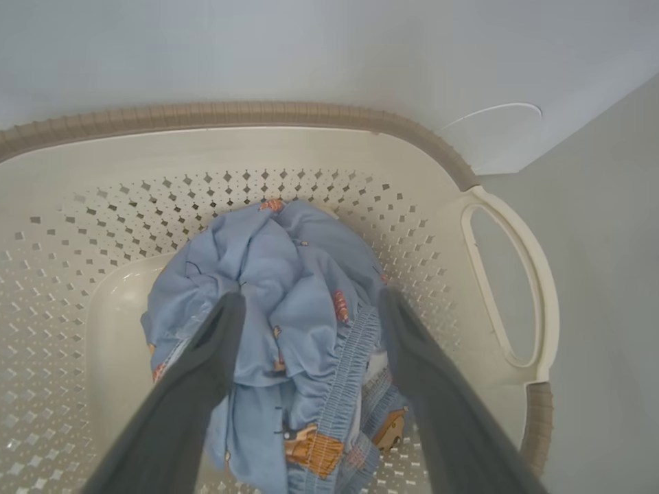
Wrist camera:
1. what depth is the spot at (298,356) at
Give it in cm.
It's 16.9 cm away.
2. What's the distance from my viewpoint to the spot at (363,439)? Give it in cm.
Maybe 19.2 cm.
3. Does the spot at (216,20) or the spot at (375,210) sit farther from the camera?
That's the spot at (375,210).
4. Pick the nearer of the spot at (421,342) and the spot at (537,188).
The spot at (421,342).
5. the depth at the spot at (104,361)? Give it in cm.
24.5 cm from the camera.
6. Let me check the distance from the spot at (363,439) to the spot at (537,188). Give it in cm.
Estimated: 35.7 cm.
